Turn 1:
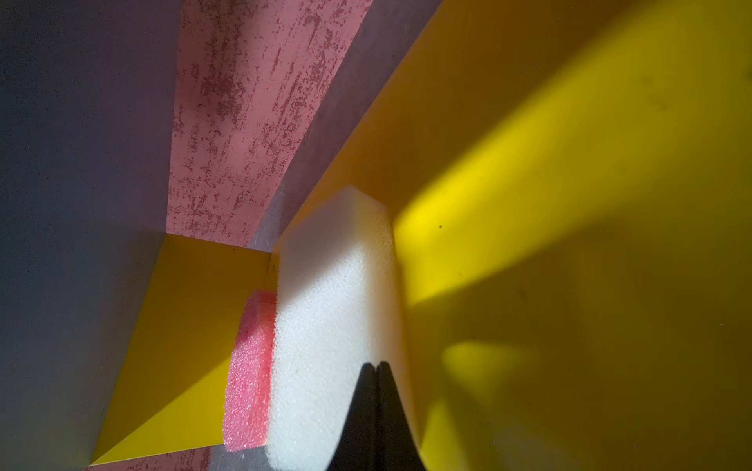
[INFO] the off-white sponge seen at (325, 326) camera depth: 4.6 in
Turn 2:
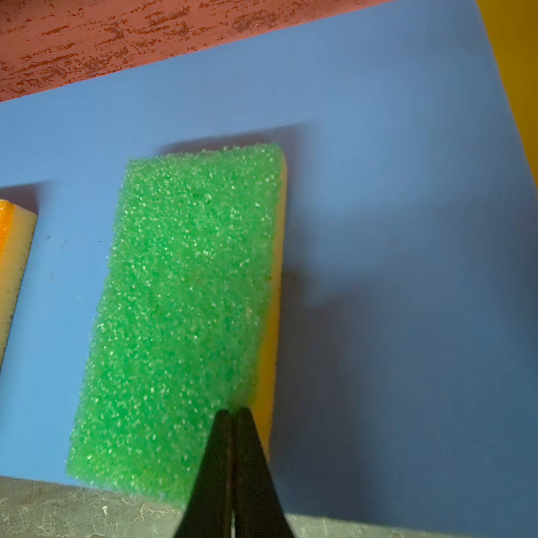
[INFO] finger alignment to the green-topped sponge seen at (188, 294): Left by 0.5 in, up by 1.0 in
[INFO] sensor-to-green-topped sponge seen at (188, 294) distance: 4.4 in
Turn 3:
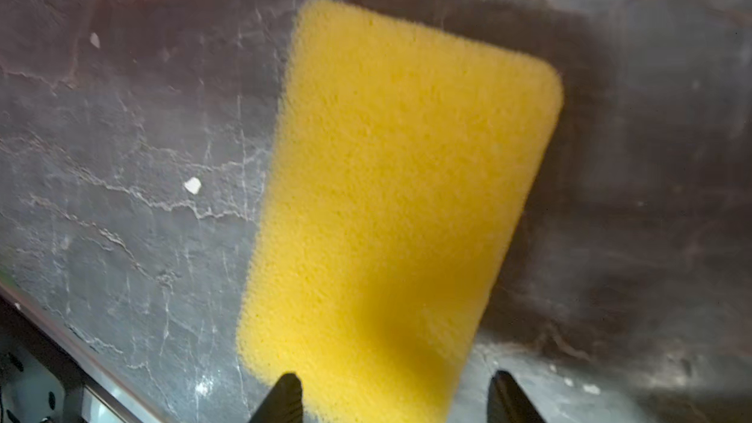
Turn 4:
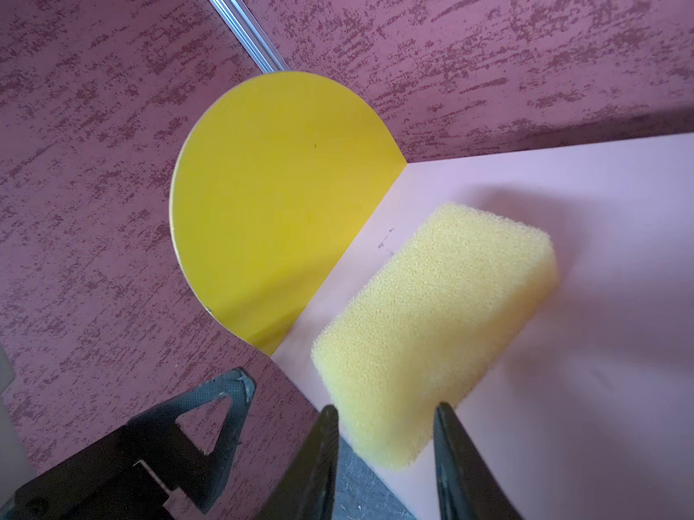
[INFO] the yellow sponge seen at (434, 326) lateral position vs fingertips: Right by 1.0 in
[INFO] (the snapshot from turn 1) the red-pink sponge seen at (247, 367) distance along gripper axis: 2.5 in
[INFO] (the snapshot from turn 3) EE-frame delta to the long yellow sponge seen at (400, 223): Right by 0.2 in, up by 1.1 in, forward by 1.1 in
